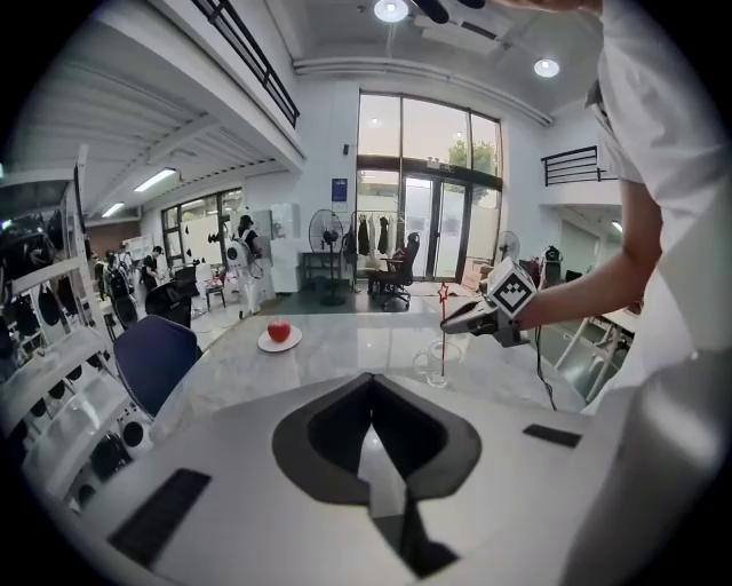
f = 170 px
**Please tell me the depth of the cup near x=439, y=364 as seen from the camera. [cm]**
40.5 centimeters

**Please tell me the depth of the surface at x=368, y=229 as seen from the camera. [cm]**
322.2 centimeters

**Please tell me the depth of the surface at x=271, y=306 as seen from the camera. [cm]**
280.6 centimeters

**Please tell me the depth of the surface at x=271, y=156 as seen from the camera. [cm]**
210.2 centimeters

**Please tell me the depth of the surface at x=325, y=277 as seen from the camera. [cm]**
322.3 centimeters

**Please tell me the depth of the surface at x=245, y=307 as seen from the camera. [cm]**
293.1 centimeters

